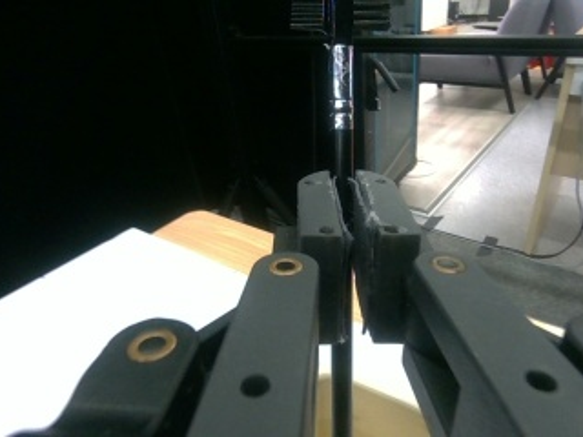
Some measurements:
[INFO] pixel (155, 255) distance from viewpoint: 0.49 m
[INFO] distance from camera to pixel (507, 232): 1.59 m
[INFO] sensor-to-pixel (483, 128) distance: 2.61 m
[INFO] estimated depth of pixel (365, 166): 1.54 m
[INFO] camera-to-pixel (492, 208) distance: 1.76 m
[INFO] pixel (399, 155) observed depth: 1.95 m
